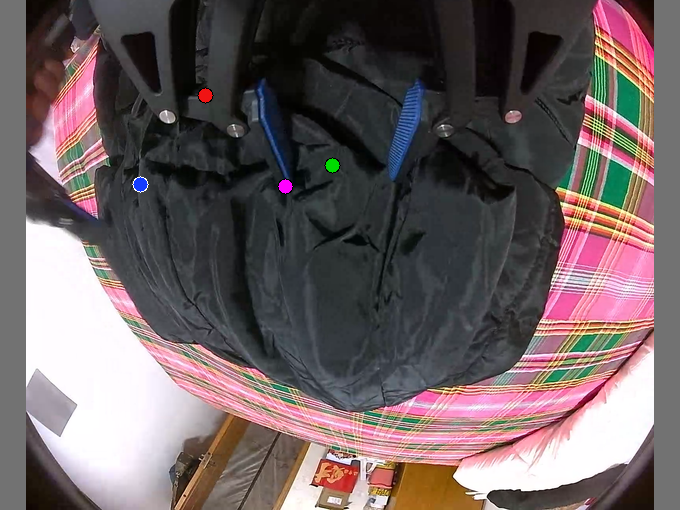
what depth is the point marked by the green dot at Maybe 0.104 m.
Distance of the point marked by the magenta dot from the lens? Around 0.110 m.
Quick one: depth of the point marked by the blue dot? It's roughly 0.103 m from the lens.
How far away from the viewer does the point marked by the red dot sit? 0.058 m from the camera.
